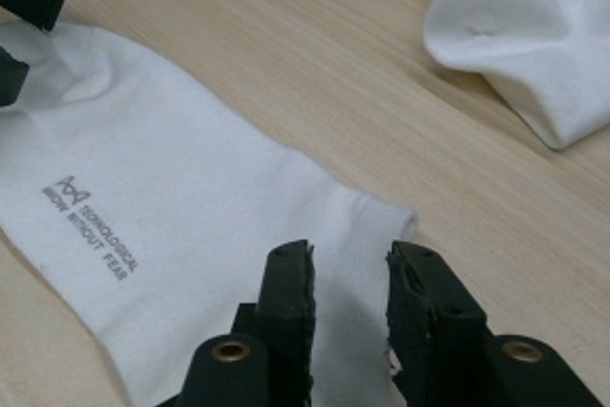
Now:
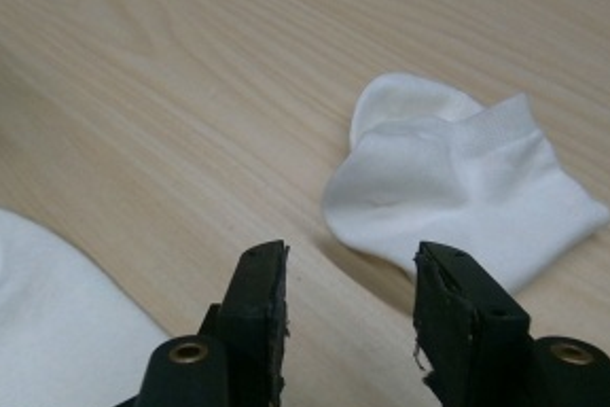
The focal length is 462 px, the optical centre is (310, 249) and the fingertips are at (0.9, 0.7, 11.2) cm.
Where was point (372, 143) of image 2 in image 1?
out of view
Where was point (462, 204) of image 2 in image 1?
[564, 36]
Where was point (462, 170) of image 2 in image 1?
[565, 3]
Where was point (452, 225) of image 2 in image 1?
[555, 51]
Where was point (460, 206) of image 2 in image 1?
[562, 37]
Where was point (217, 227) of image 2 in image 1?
[313, 61]
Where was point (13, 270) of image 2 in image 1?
[122, 78]
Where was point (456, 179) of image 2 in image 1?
[559, 9]
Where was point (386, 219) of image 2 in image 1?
[486, 46]
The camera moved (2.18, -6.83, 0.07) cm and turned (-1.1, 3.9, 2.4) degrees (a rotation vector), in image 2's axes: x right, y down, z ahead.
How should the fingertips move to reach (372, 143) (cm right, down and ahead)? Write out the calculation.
Same point in image 1: out of view, so can't triangulate
Estimated depth: about 15.5 cm
Right of the camera = (x - centre x) * depth / focal length = (372 - 310) * 15.5 / 462 = 2.1 cm
Down from the camera = (y - centre y) * depth / focal length = (143 - 249) * 15.5 / 462 = -3.6 cm
From the fingertips = (right, down, depth) - fingertips = (2.1, -3.6, 15.5) - (0.9, 0.7, 11.2) = (1.2, -4.3, 4.3) cm
Is that point where the fingertips would close? no
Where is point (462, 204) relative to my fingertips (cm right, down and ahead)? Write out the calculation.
Same point in image 1: (564, 36)
Lens distortion: small
Corrected for the turn = (564, 36) rotated by (1.1, -3.9, -2.4) degrees = (518, 23)
Parallax in y = 23 - 204 = -181 px
Pixels from centre = 23 - 249 = -226 px
Depth = (focal length * move down - pixels from centre * move ahead) / parallax = (462 * (-6.83) - (-226) * 0.07) / (-181) = (-3155.46 - (-15.82)) / (-181) = -3139.64 / (-181) = 17.3 cm
Right of the camera = (x - centre x) * depth / focal length = (462 - 310) * 17.3 / 462 = 5.7 cm
Down from the camera = (y - centre y) * depth / focal length = (204 - 249) * 17.3 / 462 = -1.7 cm
From the fingertips = (right, down, depth) - fingertips = (5.7, -1.7, 17.3) - (0.9, 0.7, 11.2) = (4.8, -2.4, 6.1) cm
Is that point where the fingertips would close? no
